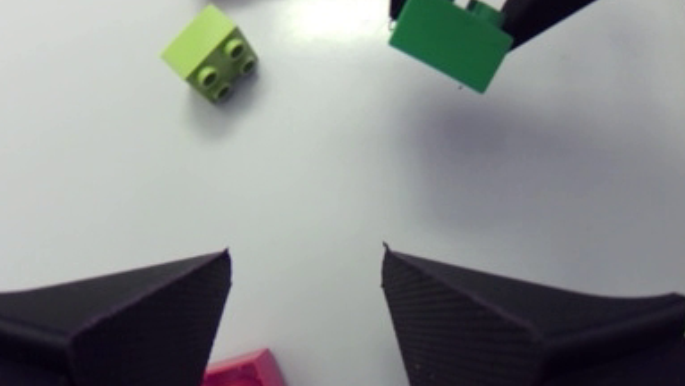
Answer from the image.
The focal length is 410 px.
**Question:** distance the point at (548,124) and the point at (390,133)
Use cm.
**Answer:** around 7.3 centimeters

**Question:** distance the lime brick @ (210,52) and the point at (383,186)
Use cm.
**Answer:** around 8.9 centimeters

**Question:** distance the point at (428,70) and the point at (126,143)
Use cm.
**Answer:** around 14.9 centimeters

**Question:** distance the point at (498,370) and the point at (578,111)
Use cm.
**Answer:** around 14.5 centimeters

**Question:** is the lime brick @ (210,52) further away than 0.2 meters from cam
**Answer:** nope

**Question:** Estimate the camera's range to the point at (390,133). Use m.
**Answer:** around 0.170 meters

